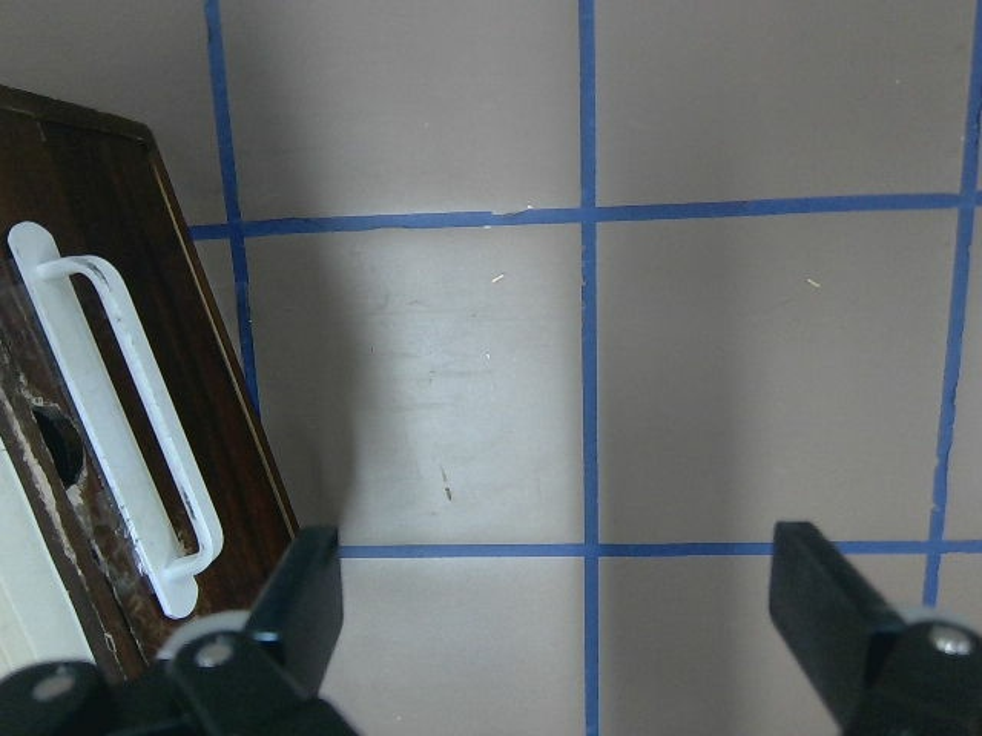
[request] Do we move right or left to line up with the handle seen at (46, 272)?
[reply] left
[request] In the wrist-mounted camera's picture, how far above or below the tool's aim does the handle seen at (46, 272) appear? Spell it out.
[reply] up by five centimetres
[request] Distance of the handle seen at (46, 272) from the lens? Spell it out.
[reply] thirty-two centimetres
